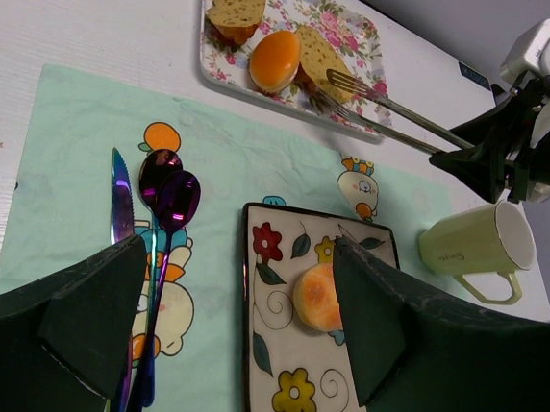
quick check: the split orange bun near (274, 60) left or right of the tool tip right
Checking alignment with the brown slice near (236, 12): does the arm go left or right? left
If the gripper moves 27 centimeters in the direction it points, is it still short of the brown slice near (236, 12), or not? Yes.
